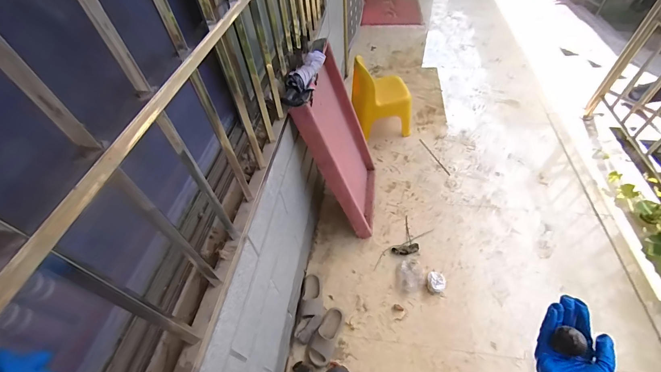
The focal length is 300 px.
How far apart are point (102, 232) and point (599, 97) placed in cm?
277.8

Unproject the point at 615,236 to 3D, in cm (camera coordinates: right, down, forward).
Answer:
(165.6, 29.4, 171.6)

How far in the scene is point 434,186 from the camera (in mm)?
1886

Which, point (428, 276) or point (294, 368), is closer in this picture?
point (294, 368)

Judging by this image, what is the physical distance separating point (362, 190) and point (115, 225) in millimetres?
1359

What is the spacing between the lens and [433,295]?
145.7 centimetres

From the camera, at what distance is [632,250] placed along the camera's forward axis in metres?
1.599

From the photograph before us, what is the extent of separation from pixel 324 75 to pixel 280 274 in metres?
0.837

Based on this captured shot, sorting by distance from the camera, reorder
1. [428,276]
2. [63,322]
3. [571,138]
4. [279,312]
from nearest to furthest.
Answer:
[63,322], [279,312], [428,276], [571,138]

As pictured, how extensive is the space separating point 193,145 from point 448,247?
137.2 centimetres

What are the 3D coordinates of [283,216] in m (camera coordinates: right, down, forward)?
(-0.174, 0.112, 1.087)

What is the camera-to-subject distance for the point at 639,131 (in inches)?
70.05

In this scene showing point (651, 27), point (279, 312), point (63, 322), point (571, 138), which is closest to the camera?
point (63, 322)

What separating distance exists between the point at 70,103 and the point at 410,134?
1.944 metres

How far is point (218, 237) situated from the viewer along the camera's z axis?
810 mm

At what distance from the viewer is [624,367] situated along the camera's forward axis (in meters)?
1.418

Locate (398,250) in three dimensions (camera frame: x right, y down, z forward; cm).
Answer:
(36.9, 34.9, 159.6)

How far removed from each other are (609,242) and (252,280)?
6.779 feet

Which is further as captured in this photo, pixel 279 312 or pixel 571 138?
pixel 571 138

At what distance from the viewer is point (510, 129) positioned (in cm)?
210.3

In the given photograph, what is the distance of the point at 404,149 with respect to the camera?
81.64 inches

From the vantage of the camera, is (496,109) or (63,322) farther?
(496,109)

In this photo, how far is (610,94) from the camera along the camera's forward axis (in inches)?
79.86
